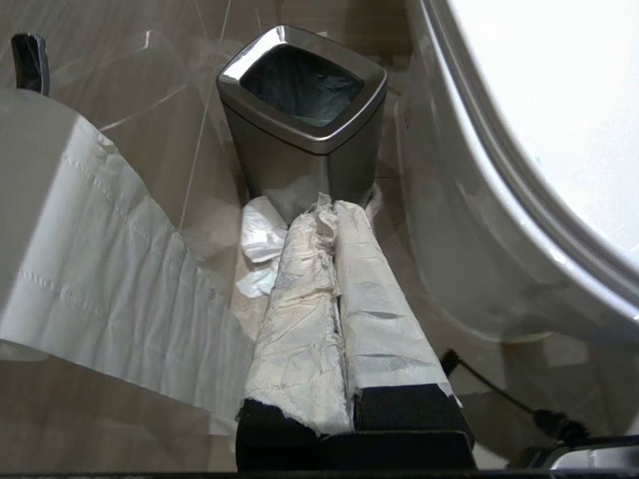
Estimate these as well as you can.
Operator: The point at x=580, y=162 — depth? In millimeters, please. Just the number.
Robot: 354
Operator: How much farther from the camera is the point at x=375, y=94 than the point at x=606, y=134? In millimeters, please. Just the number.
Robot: 230
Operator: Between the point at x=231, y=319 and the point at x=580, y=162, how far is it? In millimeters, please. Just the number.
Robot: 326
